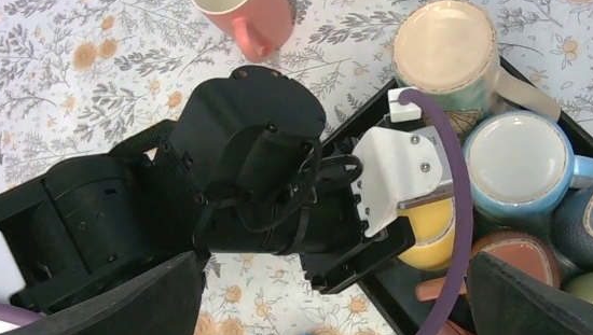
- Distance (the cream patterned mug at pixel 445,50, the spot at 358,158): 0.11 metres
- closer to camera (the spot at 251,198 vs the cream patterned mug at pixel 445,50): The spot at 251,198
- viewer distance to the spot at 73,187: 0.24 metres
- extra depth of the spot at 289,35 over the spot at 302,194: 0.27 metres
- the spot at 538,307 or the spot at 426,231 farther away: The spot at 426,231
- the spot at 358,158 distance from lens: 0.31 metres
